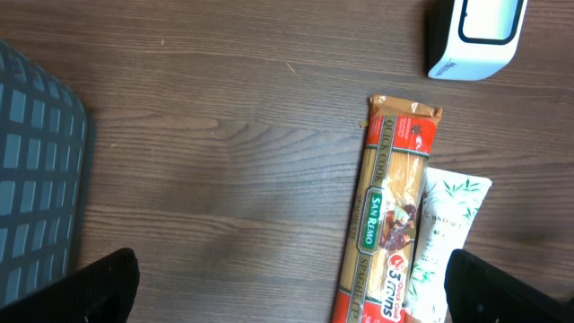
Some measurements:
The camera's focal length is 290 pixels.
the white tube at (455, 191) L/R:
Right.
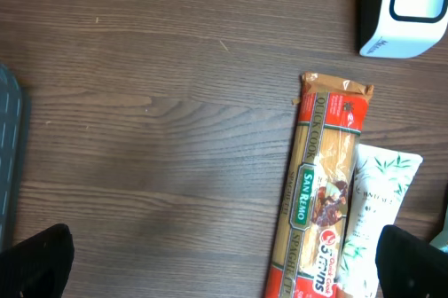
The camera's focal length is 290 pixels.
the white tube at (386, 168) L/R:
Right.
